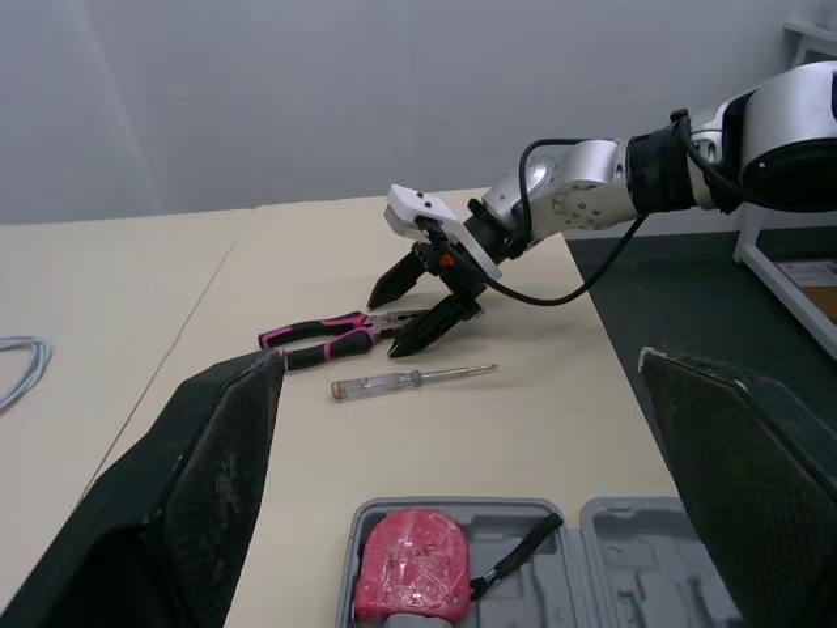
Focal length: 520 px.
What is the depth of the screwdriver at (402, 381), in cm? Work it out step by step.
True size ≈ 13.0 cm
Edge pixels: (333, 392), (497, 367)
Apparent size = √((497 - 333)² + (392 - 367)²) = 166 px
Depth = focal length · true size / apparent size = 520 · 13.0 / 166 = 40.7 cm
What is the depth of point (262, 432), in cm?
8.6
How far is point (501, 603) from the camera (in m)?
0.26
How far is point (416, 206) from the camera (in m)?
0.38
